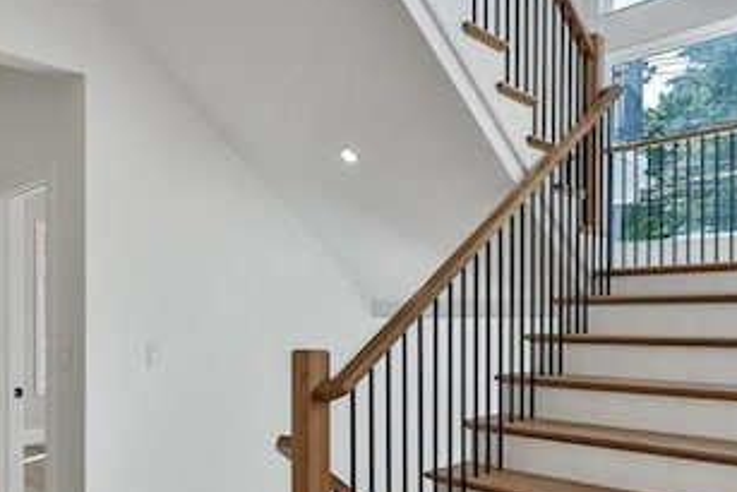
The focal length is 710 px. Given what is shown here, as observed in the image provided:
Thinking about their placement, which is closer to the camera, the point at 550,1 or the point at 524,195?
the point at 524,195

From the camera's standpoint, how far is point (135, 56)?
361 centimetres

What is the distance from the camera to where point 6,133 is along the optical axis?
160 inches

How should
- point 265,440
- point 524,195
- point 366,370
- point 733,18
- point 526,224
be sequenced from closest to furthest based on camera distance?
point 366,370 < point 524,195 < point 526,224 < point 265,440 < point 733,18

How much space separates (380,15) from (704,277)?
6.05 ft

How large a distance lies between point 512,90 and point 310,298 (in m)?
1.84

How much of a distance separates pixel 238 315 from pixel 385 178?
3.76 feet

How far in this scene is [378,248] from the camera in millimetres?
4235

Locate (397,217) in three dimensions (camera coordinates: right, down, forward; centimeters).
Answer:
(15, -14, 386)

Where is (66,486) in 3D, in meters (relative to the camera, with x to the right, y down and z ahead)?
(-1.49, 1.18, 3.34)

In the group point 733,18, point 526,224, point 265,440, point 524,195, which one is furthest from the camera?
point 733,18

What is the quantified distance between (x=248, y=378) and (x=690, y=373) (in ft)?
7.60

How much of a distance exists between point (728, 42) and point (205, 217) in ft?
12.4

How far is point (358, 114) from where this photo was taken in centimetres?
335

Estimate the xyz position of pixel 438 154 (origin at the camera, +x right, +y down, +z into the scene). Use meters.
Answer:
(0.31, -0.41, 3.33)

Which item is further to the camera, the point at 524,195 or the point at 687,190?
the point at 687,190

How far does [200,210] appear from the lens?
12.5 feet

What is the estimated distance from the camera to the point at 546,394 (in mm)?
3007

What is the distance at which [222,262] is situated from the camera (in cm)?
390

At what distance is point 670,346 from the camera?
2.89m

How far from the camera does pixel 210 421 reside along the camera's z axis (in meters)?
3.82

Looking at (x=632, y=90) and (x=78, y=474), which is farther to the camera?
(x=632, y=90)

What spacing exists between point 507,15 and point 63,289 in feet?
8.34
